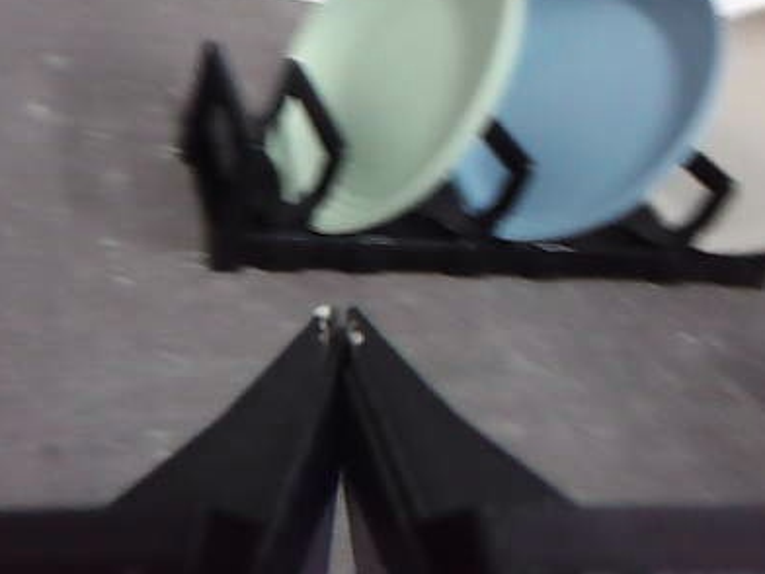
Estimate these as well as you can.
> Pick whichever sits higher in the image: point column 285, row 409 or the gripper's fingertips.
the gripper's fingertips
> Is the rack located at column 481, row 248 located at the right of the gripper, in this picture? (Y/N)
Y
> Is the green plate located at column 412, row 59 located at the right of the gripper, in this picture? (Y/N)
Y
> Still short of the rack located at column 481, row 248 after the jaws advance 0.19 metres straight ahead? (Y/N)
Y
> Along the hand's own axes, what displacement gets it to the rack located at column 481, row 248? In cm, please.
8.5 to the right, 16.3 down, 36.0 forward
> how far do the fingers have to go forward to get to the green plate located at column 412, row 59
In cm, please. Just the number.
39.4
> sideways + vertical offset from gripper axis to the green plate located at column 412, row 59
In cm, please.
4.4 to the right, 5.5 down
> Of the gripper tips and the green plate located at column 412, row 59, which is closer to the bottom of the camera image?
the gripper tips
